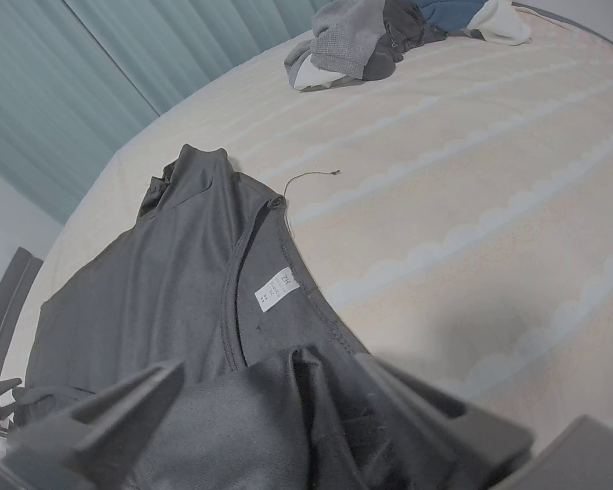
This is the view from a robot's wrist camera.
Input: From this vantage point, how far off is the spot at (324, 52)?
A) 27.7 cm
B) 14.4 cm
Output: A
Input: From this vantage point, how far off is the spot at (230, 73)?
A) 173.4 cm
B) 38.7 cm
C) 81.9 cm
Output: C
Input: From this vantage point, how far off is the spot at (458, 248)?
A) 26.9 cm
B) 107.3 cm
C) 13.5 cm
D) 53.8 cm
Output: C
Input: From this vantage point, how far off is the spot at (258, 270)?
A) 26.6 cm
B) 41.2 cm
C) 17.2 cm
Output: C
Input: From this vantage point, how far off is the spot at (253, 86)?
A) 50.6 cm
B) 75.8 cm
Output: A
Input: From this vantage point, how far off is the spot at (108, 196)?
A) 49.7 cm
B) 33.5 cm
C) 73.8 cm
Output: A
